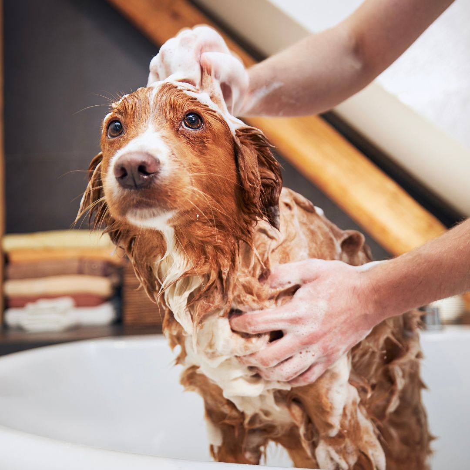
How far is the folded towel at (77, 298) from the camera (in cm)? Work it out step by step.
Edge pixels: (4, 301), (108, 300)
True size ≈ 38.5 cm
Apparent size = √((108 - 4)² + (301 - 300)²) = 104 px
Focal length ≈ 480 px
Distance from the camera = focal length × true size / apparent size = 480 × 38.5 / 104 = 177.7 cm
